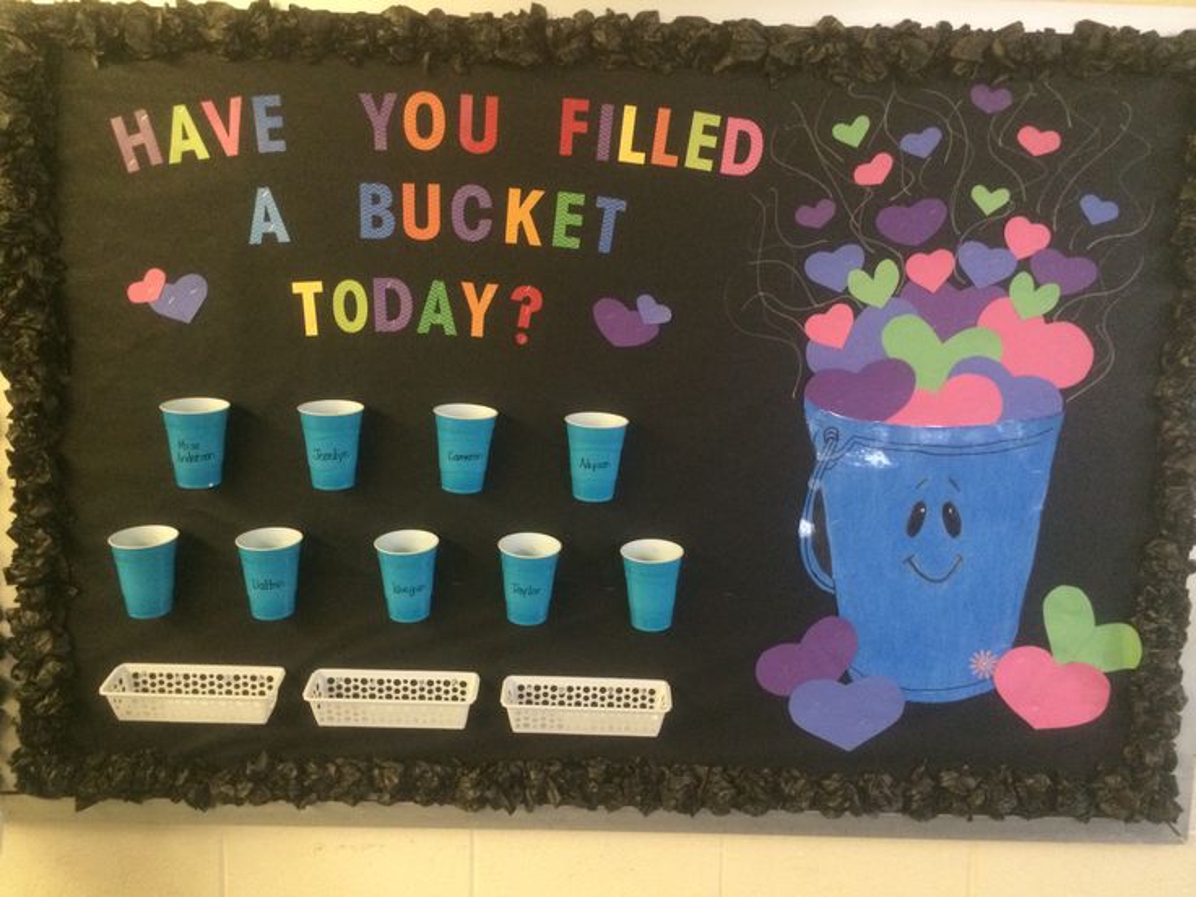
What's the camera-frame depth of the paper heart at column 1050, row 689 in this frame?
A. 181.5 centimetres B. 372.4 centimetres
A
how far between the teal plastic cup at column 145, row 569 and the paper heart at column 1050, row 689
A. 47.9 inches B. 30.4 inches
A
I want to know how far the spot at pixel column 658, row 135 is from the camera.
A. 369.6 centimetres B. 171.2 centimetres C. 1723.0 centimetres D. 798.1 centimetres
B
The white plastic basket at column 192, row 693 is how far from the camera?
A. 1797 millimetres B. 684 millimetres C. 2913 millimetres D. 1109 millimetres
A
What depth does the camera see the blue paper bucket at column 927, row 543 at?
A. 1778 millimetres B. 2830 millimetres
A
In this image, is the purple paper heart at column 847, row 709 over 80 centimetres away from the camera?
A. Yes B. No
A
